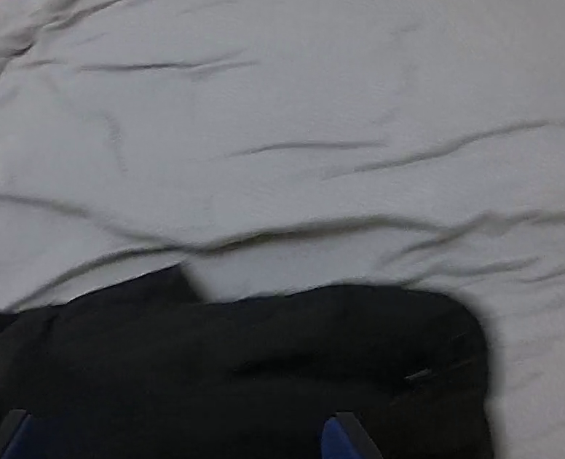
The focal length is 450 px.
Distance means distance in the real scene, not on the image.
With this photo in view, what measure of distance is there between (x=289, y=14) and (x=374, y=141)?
0.724 feet

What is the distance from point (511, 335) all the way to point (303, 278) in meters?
0.172

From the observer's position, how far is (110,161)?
44.9 cm

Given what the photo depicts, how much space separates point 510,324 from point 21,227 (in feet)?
1.586

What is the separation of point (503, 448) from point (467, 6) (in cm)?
47.5

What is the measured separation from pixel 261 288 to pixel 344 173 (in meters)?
0.126

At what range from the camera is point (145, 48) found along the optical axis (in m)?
0.531

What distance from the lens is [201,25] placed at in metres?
0.531

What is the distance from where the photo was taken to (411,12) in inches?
18.94

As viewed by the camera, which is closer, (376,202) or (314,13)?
(376,202)

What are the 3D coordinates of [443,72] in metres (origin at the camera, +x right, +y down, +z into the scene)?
(0.174, -0.166, 0.430)

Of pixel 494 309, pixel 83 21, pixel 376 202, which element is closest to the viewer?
pixel 494 309

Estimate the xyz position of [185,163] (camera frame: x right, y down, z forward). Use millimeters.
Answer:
(-93, -66, 431)

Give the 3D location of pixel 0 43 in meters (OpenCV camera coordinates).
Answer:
(-0.455, -0.347, 0.616)

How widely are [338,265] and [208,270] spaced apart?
108 millimetres

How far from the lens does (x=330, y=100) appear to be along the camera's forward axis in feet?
1.426

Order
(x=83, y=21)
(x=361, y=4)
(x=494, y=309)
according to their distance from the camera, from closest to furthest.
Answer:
(x=494, y=309), (x=361, y=4), (x=83, y=21)

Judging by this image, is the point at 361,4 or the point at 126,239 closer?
the point at 126,239

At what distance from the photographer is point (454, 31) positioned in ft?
1.498

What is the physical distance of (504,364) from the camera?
0.296 metres

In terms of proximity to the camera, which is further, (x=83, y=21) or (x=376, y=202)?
(x=83, y=21)

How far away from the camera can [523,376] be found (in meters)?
0.289

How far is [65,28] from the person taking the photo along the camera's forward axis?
613 millimetres
